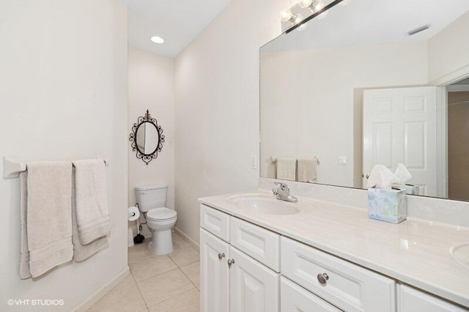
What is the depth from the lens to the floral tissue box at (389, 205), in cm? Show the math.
Edge pixels: (367, 205), (407, 205)
Real size across the view: about 17.3 cm
Size in pixels = 407 - 367 = 40 px
Focal length: about 210 px
Depth = focal length * real size / size in pixels = 210 * 17.3 / 40 = 90.8 cm
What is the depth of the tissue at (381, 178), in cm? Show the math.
Edge pixels: (367, 179), (395, 179)
Real size across the view: about 13.5 cm
Size in pixels = 395 - 367 = 28 px
Depth = focal length * real size / size in pixels = 210 * 13.5 / 28 = 101.2 cm
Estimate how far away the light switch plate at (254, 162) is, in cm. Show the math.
Edge pixels: (254, 155), (254, 169)
Real size across the view: about 12.0 cm
Size in pixels = 169 - 155 = 14 px
Depth = focal length * real size / size in pixels = 210 * 12.0 / 14 = 180.0 cm
